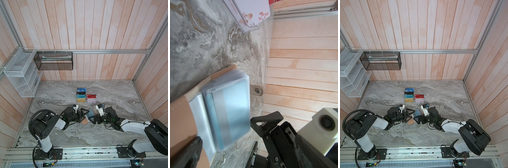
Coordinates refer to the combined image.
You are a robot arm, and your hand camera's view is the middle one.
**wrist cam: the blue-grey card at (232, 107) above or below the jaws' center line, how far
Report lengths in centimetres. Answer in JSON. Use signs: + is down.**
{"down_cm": -0.9}

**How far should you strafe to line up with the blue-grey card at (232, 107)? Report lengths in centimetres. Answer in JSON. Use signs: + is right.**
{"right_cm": -1.9}

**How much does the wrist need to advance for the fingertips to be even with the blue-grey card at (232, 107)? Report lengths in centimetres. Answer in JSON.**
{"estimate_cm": 3.8}

